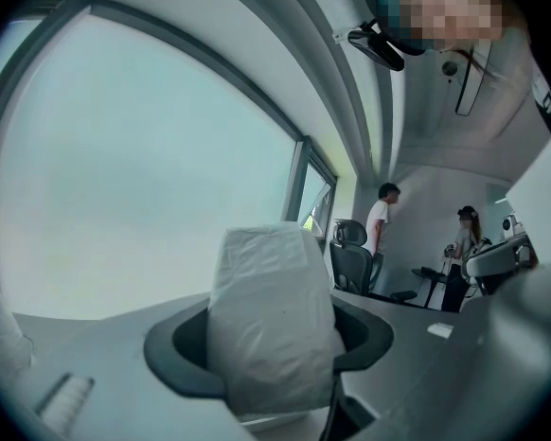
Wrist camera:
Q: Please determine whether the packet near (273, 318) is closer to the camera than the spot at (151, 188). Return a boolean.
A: true
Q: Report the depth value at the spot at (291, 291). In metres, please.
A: The depth is 0.07 metres.
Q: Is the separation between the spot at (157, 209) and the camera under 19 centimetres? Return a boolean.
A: false
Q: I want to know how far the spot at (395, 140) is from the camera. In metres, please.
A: It's roughly 1.04 metres from the lens.
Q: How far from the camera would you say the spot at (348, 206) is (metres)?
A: Depth: 1.70 metres.
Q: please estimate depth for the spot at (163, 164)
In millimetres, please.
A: Somewhere near 455 millimetres.
